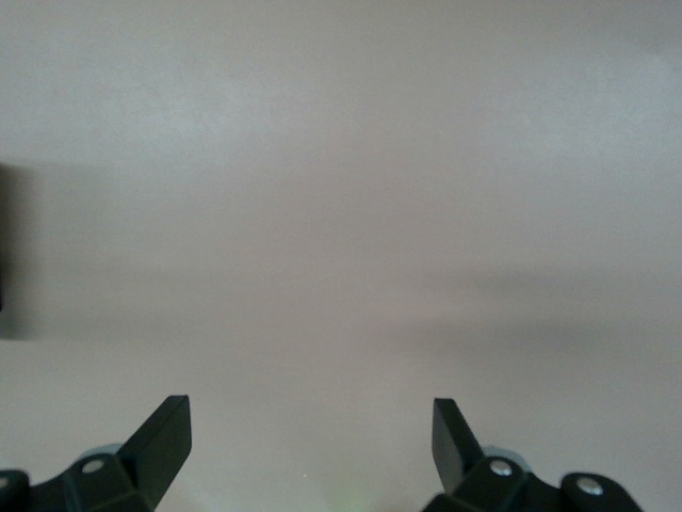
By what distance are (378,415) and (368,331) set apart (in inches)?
5.32

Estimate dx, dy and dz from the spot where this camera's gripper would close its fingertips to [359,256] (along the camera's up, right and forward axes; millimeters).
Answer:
(61, 33, 403)

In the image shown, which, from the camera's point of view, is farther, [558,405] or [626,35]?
[558,405]

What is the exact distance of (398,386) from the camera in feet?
1.99

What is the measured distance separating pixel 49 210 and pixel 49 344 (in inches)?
7.83

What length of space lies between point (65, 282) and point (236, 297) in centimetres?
24.6

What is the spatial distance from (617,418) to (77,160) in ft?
2.80

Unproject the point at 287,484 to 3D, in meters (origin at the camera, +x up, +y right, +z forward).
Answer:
(-0.357, -0.089, 0.644)

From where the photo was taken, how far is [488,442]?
24.43 inches

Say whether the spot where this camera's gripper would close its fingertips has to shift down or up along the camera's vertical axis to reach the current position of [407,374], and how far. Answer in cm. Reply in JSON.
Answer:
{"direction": "down", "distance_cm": 11.1}

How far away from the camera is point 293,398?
0.61 m

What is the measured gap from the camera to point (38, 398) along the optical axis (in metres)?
0.62

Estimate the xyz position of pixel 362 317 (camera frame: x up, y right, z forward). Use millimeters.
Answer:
(-84, 27, 585)

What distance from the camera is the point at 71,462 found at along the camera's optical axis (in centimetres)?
64.4

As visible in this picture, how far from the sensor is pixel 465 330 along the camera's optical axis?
585mm

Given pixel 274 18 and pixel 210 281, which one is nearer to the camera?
pixel 274 18

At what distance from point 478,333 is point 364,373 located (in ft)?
0.57

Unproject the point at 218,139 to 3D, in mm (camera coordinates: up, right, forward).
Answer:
(155, -164, 539)

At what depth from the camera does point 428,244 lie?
1.841ft

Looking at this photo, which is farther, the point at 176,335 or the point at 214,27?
the point at 176,335

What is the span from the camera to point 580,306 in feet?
1.88

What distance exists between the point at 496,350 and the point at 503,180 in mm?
239

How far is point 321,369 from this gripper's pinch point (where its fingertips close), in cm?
45.1

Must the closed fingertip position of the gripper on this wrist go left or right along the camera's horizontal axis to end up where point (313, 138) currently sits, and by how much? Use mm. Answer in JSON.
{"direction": "left", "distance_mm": 28}

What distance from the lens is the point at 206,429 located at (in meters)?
0.63
